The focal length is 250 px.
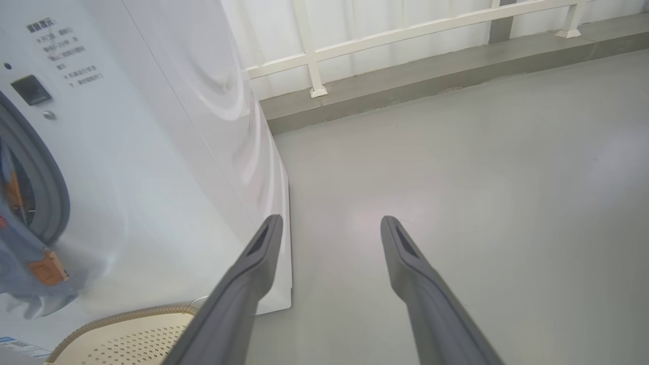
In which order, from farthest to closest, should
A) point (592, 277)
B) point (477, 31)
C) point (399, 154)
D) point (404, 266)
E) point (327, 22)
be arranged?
point (477, 31) > point (327, 22) > point (399, 154) > point (592, 277) > point (404, 266)

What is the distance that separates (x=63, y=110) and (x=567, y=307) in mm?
720

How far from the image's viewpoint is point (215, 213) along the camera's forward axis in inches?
11.65

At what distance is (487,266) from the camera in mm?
483

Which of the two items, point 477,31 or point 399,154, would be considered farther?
point 477,31

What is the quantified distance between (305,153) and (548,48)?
3.724ft

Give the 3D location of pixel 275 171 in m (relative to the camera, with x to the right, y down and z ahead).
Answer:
(-0.125, -0.078, 0.633)

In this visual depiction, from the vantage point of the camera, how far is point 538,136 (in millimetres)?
727

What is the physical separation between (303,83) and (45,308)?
3.785 ft

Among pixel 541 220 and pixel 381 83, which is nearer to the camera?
pixel 541 220

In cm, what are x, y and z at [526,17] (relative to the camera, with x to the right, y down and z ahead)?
(94.7, -86.6, 111.3)

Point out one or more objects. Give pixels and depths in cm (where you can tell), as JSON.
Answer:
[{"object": "white railing", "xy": [406, 36], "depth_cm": 104.6}, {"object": "grey gasket", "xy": [48, 183], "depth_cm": 25.8}, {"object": "blue label", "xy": [15, 344]}]

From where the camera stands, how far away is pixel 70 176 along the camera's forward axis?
0.259 meters

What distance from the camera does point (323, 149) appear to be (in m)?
0.937

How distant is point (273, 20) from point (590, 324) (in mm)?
1260

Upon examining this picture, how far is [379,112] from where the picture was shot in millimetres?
1056

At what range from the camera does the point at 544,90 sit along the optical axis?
0.907m

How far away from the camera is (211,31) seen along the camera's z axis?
1.317 ft
